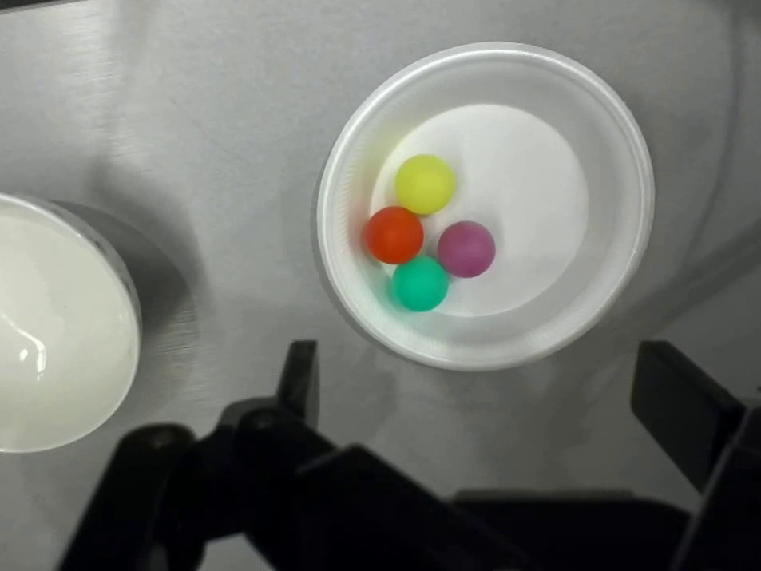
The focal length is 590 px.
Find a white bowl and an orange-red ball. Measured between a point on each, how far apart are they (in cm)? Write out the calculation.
White bowl: at (497, 106), depth ≈ 38.5 cm
Orange-red ball: at (391, 234), depth ≈ 37.9 cm
Difference in the image plane ≈ 11.0 cm
Depth difference = 38.5 − 37.9 = 0.6 cm
Total distance = √(difference in the image plane² + depth difference²) = √(11.0² + 0.6²) = 11.0 cm
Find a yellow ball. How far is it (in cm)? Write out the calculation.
Location: (423, 184)
Opposite edges: (424, 154), (424, 214)
Apparent size = 214 − 154 = 60 px
True size ≈ 3.9 cm
Distance = focal length × true size ÷ apparent size = 590 × 3.9 ÷ 60 = 38.4 cm
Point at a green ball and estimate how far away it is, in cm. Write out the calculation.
Location: (419, 280)
Opposite edges: (395, 297), (445, 271)
Apparent size = √((445 − 395)² + (297 − 271)²) = 56 px
True size ≈ 3.7 cm
Distance = focal length × true size ÷ apparent size = 590 × 3.7 ÷ 56 = 39.0 cm
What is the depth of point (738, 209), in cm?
41.8
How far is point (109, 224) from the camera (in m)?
0.411
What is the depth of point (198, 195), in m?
0.406
